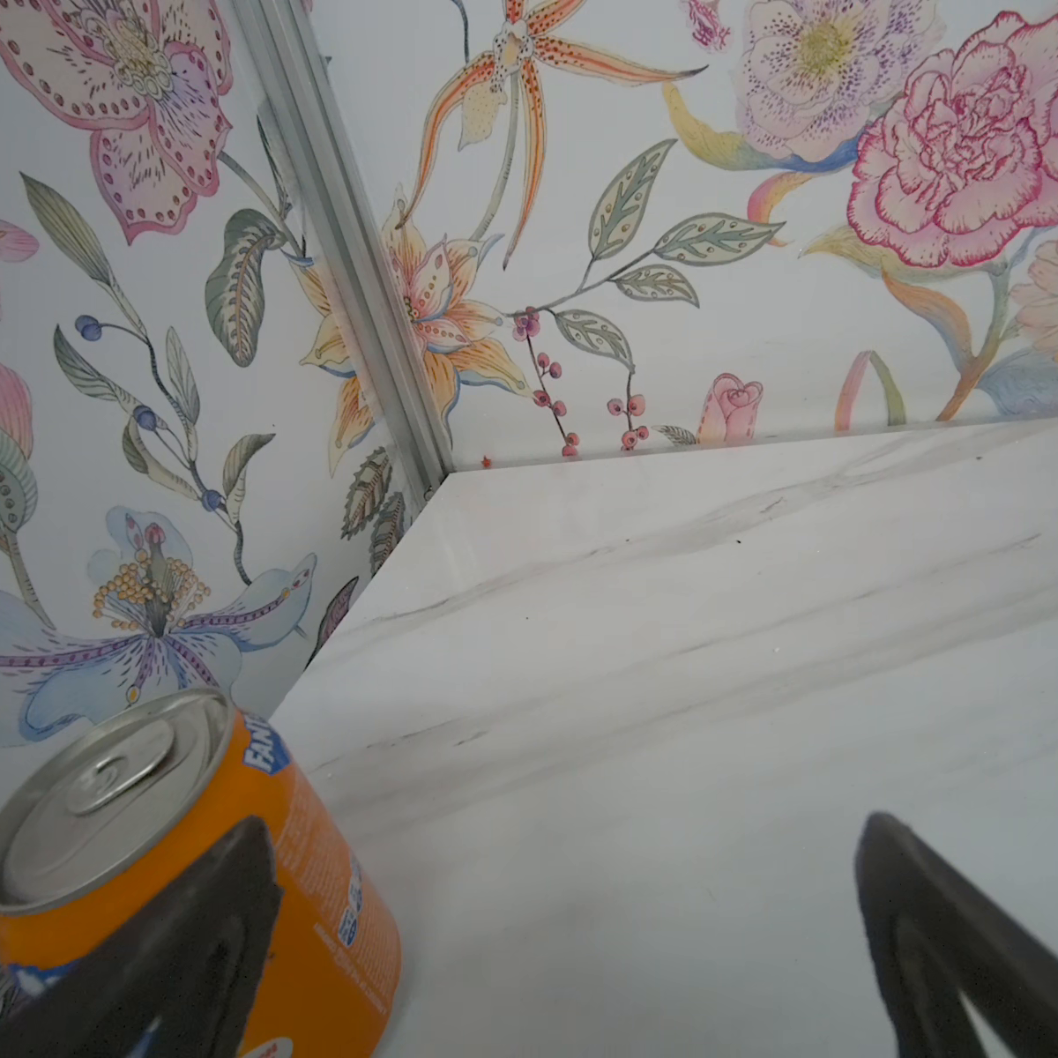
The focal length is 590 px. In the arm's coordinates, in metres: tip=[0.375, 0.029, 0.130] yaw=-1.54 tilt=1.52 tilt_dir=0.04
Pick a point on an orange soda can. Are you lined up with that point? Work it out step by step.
Orange soda can: pixel (184, 765)
Spot straight below the gripper: below the image
Gap right in the image ≈ -0.094 m
Gap up in the image ≈ 0.039 m
Image right, in the arm's axes = (cos(yaw), sin(yaw)) = (cos(-1.54), sin(-1.54)) = (0.031, -1.000)
Image up, in the arm's axes = (-sin(yaw), cos(yaw)) = (1.000, 0.031)
Move = gap right × image right + gap up × image up = -0.094 × (0.031, -1.000) + 0.039 × (1.000, 0.031) = (0.036, 0.095) m
New position = tip + move = (0.375, 0.029) + (0.036, 0.095) = (0.411, 0.124) m
Length of the move = √(0.036² + 0.095²) = 0.102 m
Lined up (within 0.02 m)? 0.102 ≥ 0.02, so no
